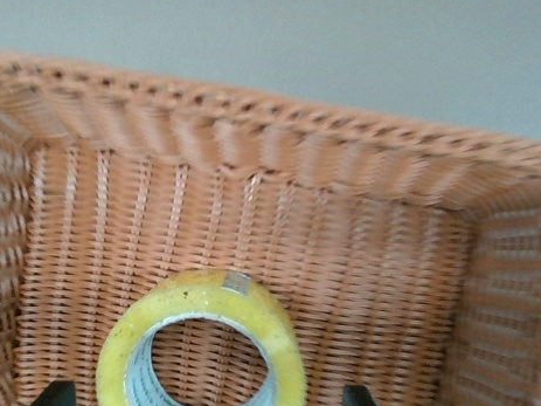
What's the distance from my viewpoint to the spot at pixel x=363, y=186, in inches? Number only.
10.8
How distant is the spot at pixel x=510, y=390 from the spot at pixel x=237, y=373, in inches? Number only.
6.1
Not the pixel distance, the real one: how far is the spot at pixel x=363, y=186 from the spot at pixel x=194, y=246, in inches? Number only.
4.3
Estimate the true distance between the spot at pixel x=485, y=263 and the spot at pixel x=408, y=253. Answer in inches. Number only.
1.7
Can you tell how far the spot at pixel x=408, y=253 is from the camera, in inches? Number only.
11.2
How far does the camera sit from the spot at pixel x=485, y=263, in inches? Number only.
10.8
